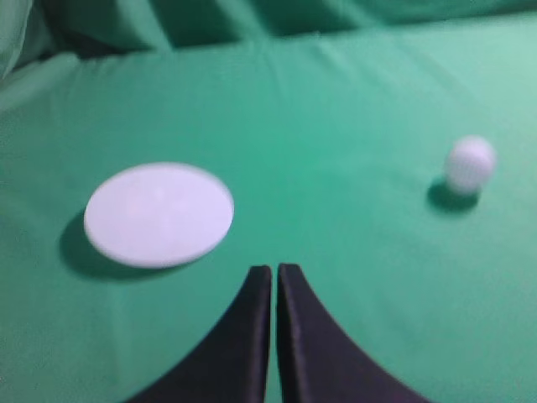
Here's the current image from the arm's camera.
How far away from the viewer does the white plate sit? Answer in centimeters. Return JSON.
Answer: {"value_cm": 34.3}
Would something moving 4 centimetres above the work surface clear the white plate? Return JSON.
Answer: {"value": true}
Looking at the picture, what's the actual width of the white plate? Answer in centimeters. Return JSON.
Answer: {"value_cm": 11.8}
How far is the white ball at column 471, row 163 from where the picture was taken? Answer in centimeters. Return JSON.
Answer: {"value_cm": 35.5}
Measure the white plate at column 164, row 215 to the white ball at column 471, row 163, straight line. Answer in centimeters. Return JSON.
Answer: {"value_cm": 26.3}
